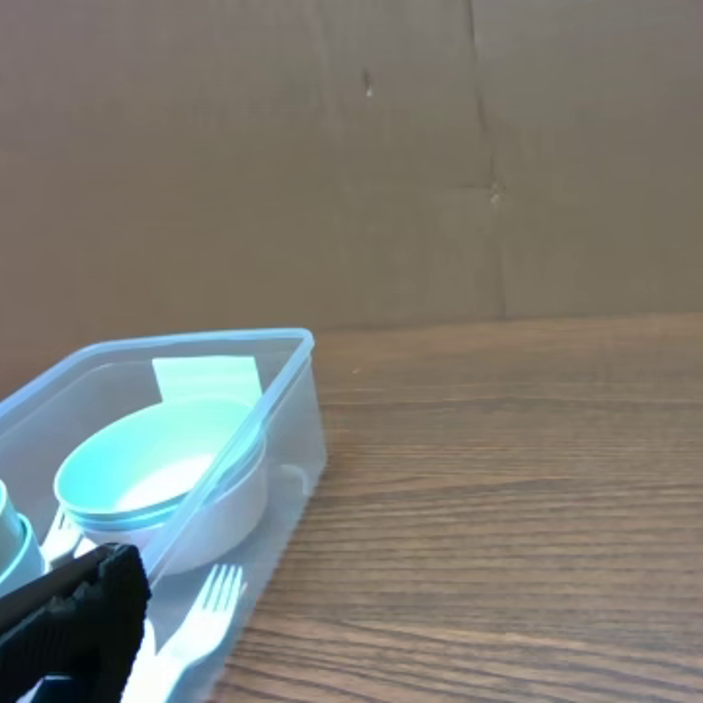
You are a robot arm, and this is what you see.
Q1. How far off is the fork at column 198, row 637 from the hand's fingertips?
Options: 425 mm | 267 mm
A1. 267 mm

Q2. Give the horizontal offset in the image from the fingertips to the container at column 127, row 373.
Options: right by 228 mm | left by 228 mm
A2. left by 228 mm

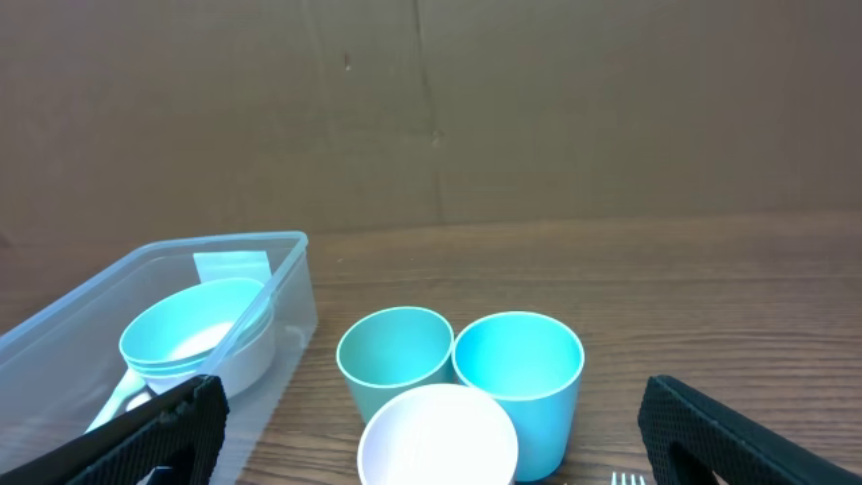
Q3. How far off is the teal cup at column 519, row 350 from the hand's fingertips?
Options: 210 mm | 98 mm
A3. 210 mm

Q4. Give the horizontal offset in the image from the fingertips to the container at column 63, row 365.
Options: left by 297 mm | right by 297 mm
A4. left by 297 mm

